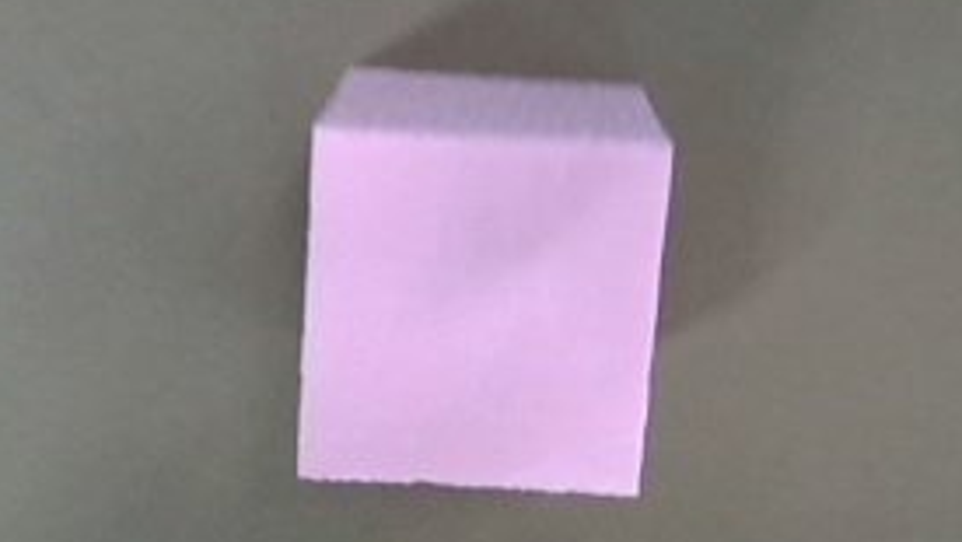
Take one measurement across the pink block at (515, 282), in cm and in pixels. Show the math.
Real size ≈ 5.6 cm
Opposite edges: (309, 272), (655, 290)
Size in pixels = sqrt((655 - 309)^2 + (290 - 272)^2) = 346 px
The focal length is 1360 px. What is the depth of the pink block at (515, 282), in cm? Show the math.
Depth = focal length * real size / size in pixels = 1360 * 5.6 / 346 = 22.0 cm
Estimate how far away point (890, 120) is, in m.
0.279
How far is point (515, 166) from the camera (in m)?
0.215
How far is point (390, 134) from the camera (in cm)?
21.4
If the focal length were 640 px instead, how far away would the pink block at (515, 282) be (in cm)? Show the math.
Depth = focal length * real size / size in pixels = 640 * 5.6 / 346 = 10.4 cm
